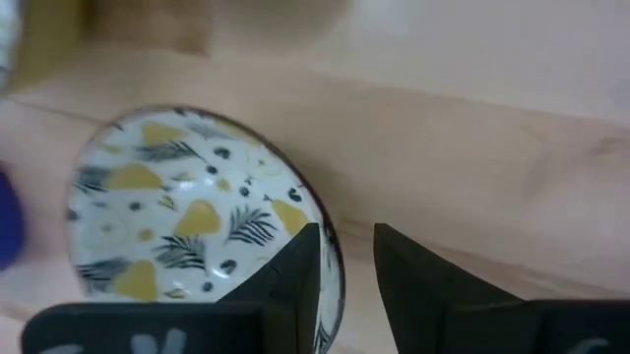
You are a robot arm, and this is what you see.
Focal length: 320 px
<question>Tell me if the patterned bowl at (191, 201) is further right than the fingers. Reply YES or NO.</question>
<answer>NO.</answer>
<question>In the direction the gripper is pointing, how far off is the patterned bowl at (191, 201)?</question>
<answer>5.7 cm.</answer>
